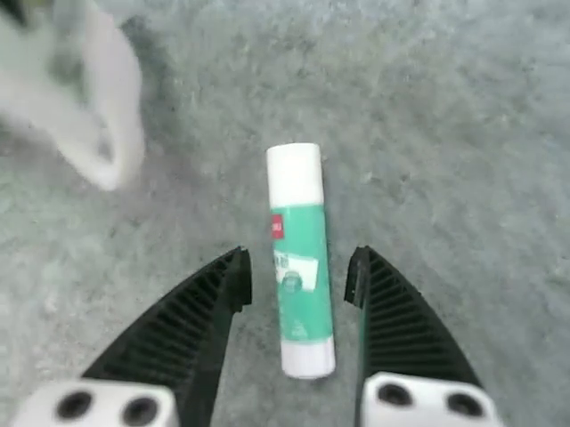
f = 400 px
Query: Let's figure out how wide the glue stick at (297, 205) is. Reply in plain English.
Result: 2.0 cm wide.
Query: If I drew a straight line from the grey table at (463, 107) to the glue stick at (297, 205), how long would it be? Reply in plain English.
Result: approx 7.0 cm
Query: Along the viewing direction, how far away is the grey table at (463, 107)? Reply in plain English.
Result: About 14.8 cm.
